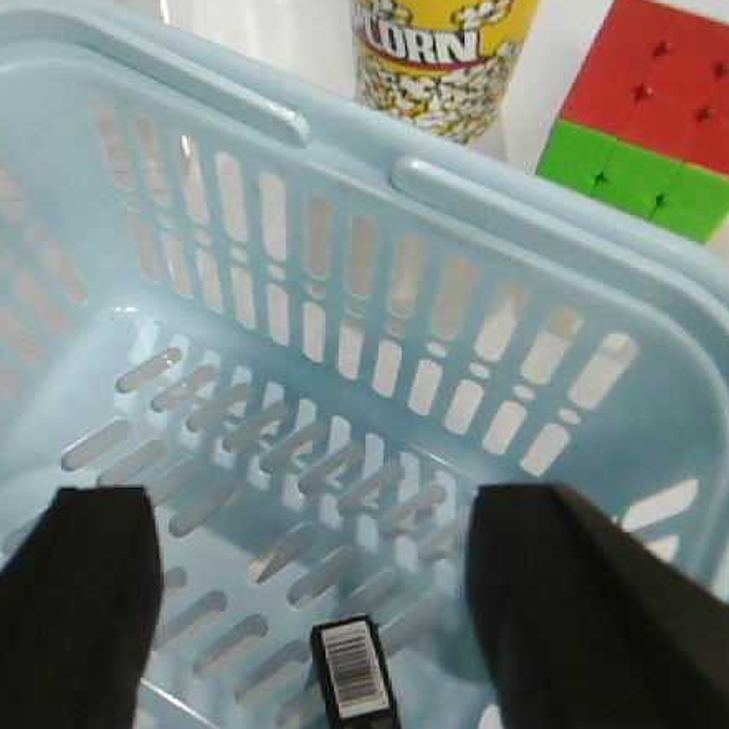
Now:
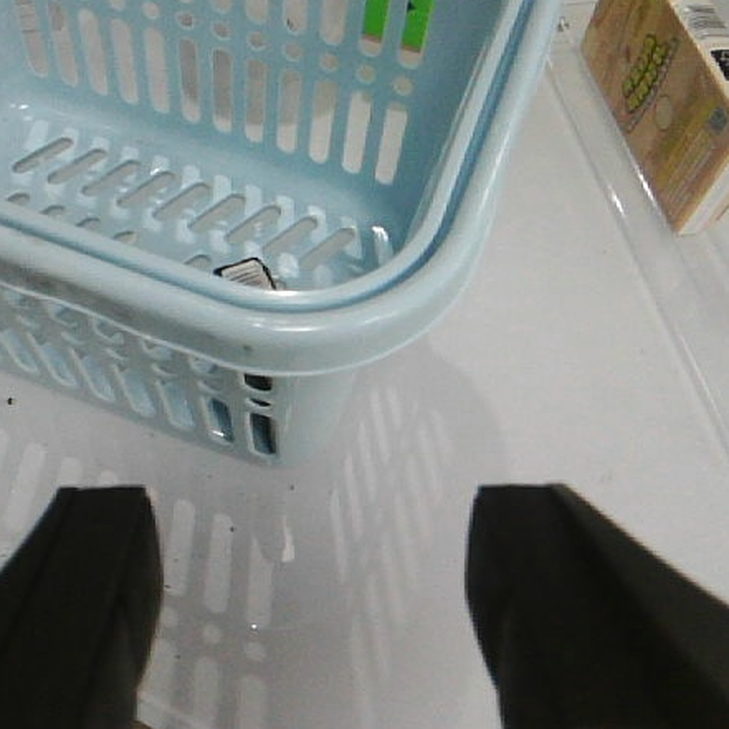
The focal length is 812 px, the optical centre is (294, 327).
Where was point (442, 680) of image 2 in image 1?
out of view
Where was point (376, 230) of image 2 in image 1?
hidden
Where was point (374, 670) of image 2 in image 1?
out of view
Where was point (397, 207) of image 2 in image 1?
hidden
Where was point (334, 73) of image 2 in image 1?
[486, 379]
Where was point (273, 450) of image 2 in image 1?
out of view
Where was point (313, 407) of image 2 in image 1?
out of view
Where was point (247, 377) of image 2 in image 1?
out of view
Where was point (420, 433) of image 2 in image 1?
out of view
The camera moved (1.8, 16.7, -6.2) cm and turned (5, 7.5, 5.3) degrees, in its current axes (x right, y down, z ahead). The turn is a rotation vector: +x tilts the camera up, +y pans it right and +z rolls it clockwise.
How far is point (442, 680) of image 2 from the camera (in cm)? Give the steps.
Same point in image 1: out of view, so can't triangulate
Depth ≈ 34.1 cm
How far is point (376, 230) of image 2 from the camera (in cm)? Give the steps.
Same point in image 1: hidden, so can't triangulate
Depth ≈ 45.1 cm
